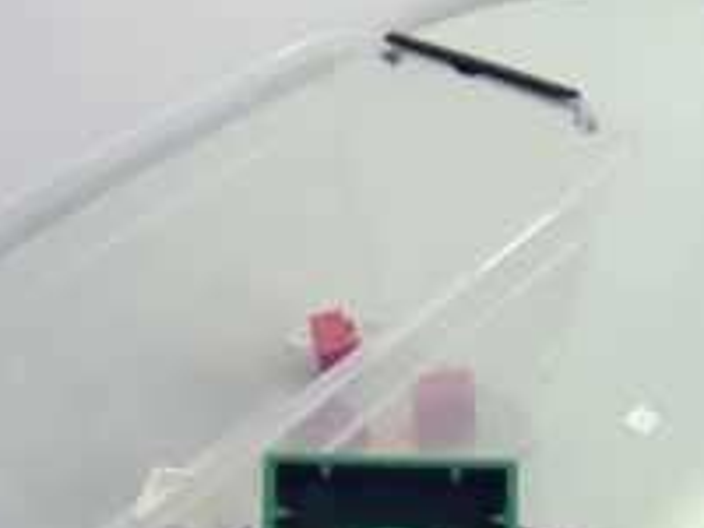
[request] Which is further into the scene, the point at (635, 515) or the point at (431, 19)? Answer in JSON.
[reply] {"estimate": "point at (431, 19)"}
[request] Give me the depth of the point at (142, 441). Give it in centimetres. Answer in JSON.
[reply] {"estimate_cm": 39.5}
[request] Estimate depth: the container at (139, 293). Give it in centimetres. Answer in JSON.
[reply] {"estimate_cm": 36.8}
[request] Give the depth of the point at (491, 512) relative to the camera. Give it in centimetres. Answer in JSON.
[reply] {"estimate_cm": 9.8}
[request] Quick one: how much further out is the point at (82, 82) than the point at (434, 431) in centimetres? Answer in JSON.
[reply] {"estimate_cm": 31.6}
